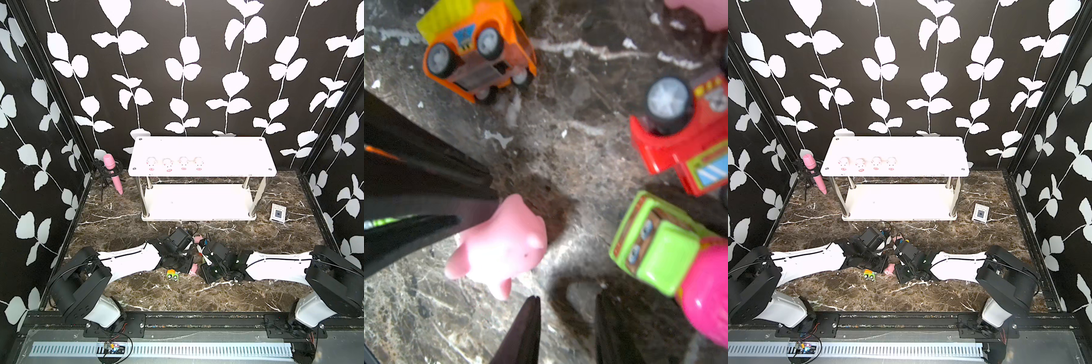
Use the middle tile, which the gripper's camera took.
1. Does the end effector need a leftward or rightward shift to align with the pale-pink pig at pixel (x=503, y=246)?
left
